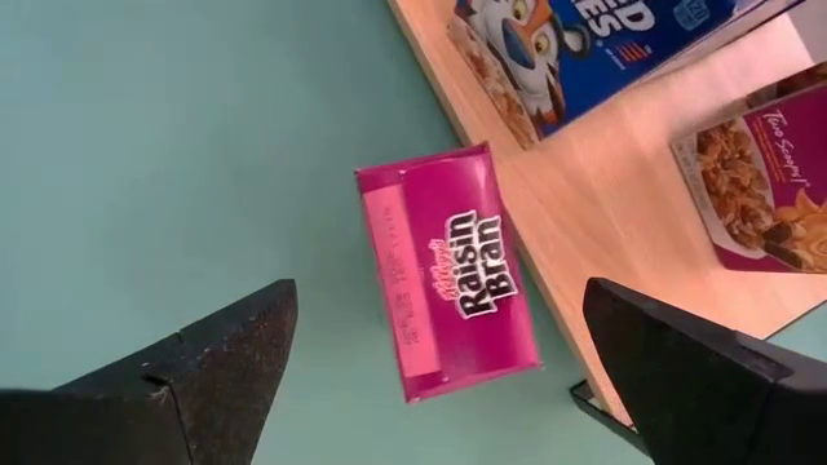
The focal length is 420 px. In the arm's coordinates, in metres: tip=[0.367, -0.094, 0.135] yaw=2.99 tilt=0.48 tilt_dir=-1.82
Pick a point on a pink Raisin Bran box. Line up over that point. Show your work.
Pink Raisin Bran box: pixel (441, 234)
Spot straight below the gripper: (439, 300)
Offset right in the picture ≈ 0.000 m
Offset up in the picture ≈ 0.021 m
Picture right, in the arm's axes = (cos(yaw), sin(yaw)) = (cos(2.99), sin(2.99)) = (-0.989, 0.151)
Picture up, in the arm's axes = (-sin(yaw), cos(yaw)) = (-0.151, -0.989)
Move = offset right × picture right + offset up × picture up = 0.000 × (-0.989, 0.151) + 0.021 × (-0.151, -0.989) = (-0.003, -0.021) m
New position = tip + move = (0.367, -0.094) + (-0.003, -0.021) = (0.364, -0.115) m
Length of the move = √((-0.003)² + (-0.021)²) = 0.021 m
Lined up before moving (within 0.02 m)? 0.021 ≥ 0.02, so no
